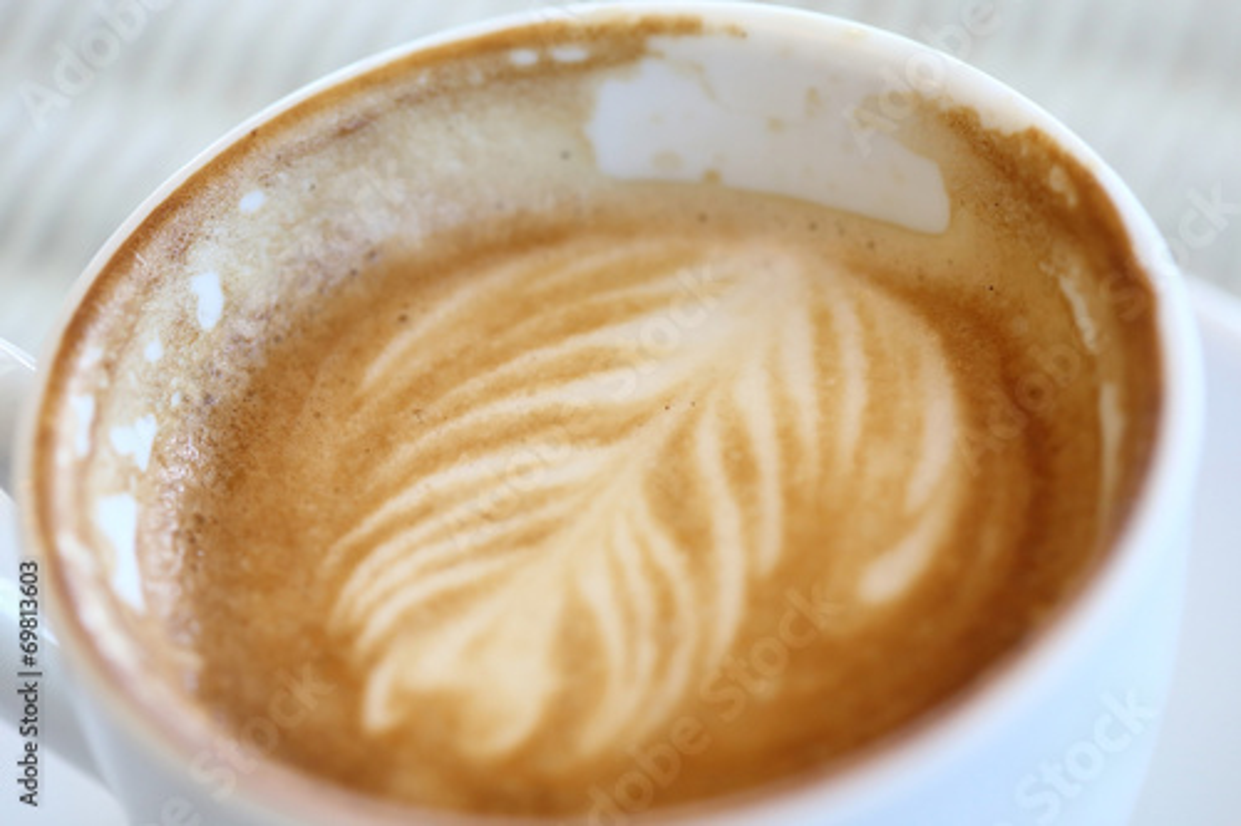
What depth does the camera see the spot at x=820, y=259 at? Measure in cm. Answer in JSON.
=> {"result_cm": 17.9}
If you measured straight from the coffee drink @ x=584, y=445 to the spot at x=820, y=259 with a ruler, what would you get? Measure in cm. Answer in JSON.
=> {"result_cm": 2.8}
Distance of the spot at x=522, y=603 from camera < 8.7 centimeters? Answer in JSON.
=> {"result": false}
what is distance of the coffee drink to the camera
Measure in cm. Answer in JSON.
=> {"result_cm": 16.5}
